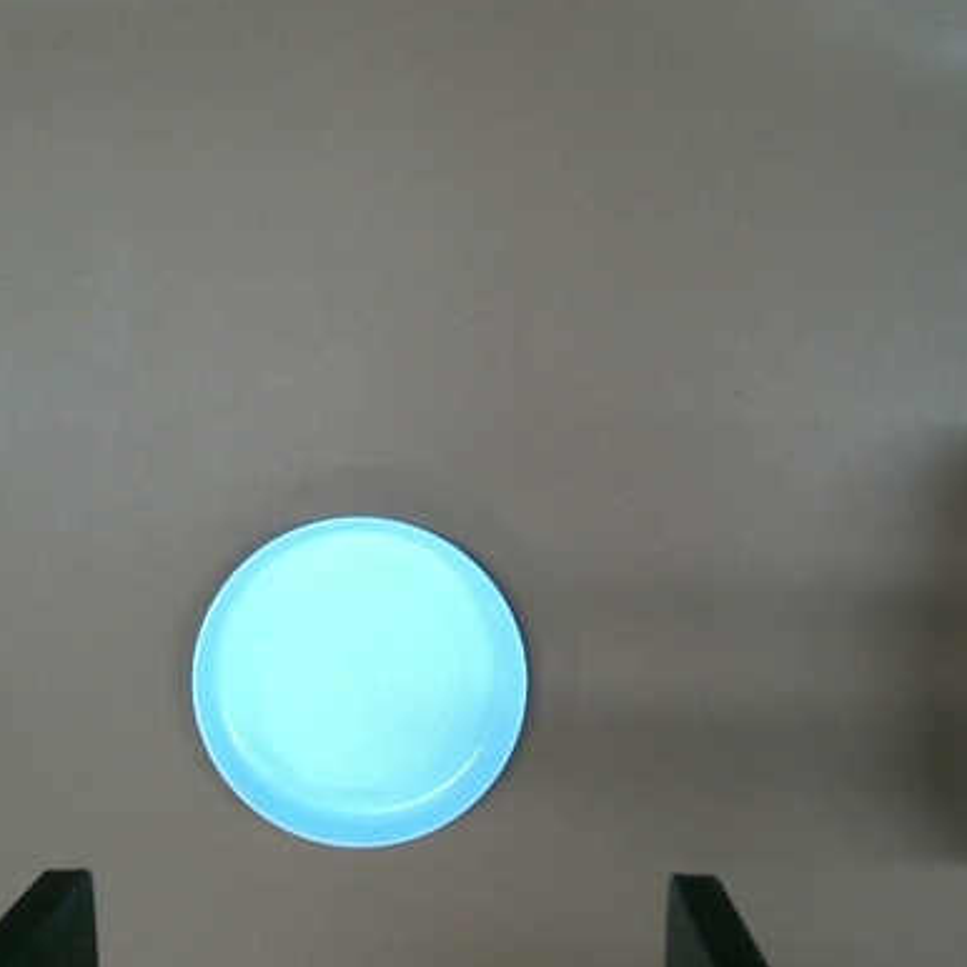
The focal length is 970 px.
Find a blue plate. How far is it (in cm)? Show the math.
Pixel: (359, 677)
Opposite edges: (241, 564), (477, 800)
Span in the image = sqrt((477 - 241)^2 + (800 - 564)^2) = 334 px
Actual span ≈ 18.6 cm
Distance = focal length * actual span / span in the image = 970 * 18.6 / 334 = 54.0 cm
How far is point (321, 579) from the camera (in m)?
0.55
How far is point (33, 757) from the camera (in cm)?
55.6
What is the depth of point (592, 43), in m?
0.53
